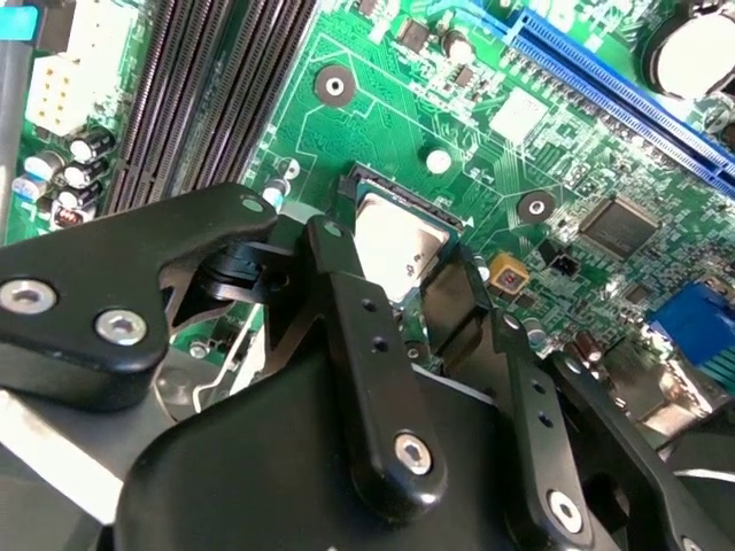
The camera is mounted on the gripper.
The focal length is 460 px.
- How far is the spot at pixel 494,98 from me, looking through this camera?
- 0.132 m
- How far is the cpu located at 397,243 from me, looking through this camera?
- 0.151 m
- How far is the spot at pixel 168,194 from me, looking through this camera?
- 0.148 m
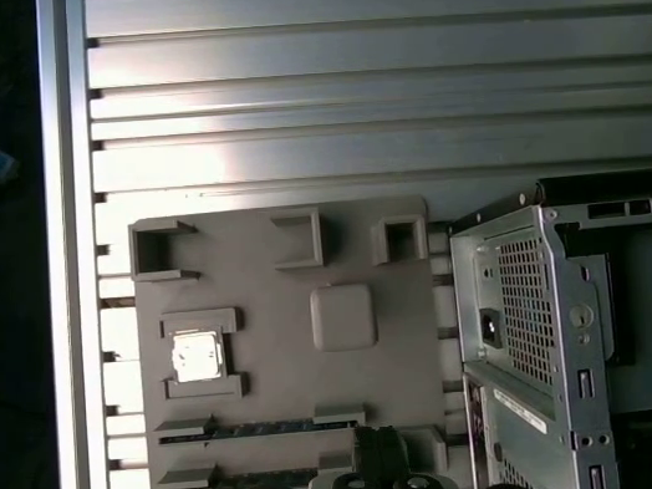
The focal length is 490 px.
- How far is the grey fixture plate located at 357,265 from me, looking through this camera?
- 0.361 m
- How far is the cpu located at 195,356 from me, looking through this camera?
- 0.347 m
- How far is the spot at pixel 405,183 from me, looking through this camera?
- 0.372 m
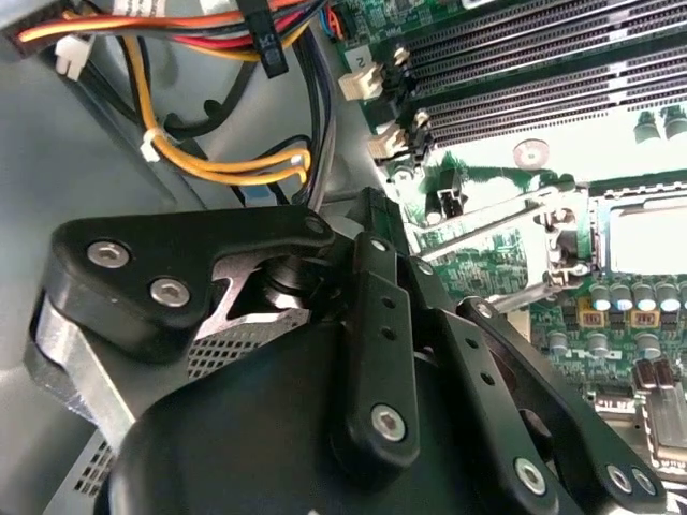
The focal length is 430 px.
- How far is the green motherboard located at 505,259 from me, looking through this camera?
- 0.175 m
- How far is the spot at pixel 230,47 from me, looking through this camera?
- 0.097 m
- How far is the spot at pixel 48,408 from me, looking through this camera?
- 0.150 m
